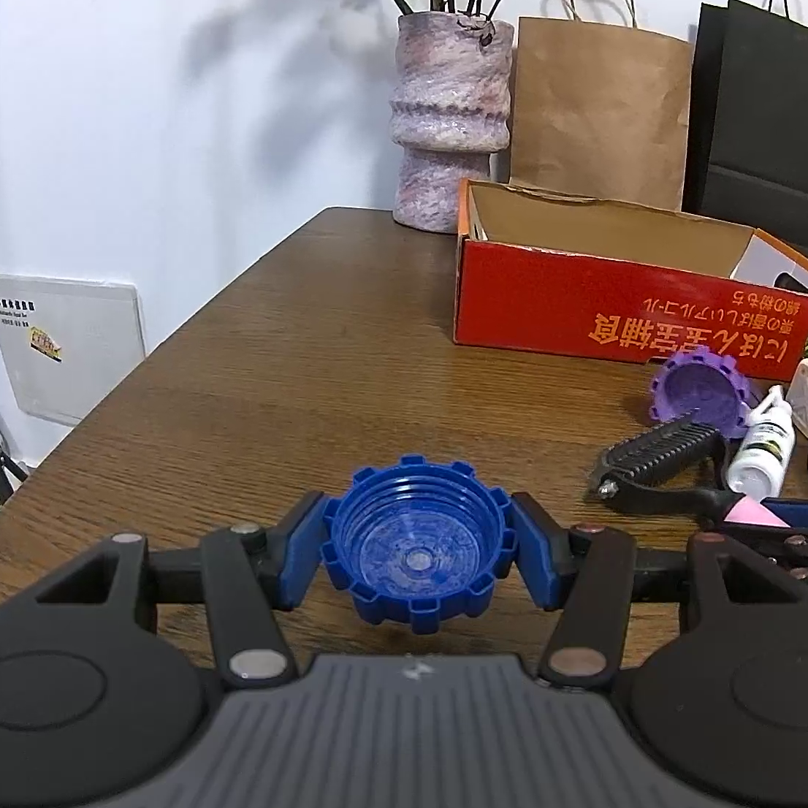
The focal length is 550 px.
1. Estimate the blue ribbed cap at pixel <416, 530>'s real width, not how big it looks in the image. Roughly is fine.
5 centimeters
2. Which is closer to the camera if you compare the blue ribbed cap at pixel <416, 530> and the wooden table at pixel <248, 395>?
the blue ribbed cap
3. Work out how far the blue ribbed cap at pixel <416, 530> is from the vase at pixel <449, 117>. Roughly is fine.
47 centimeters
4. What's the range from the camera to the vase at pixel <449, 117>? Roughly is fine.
51 centimeters
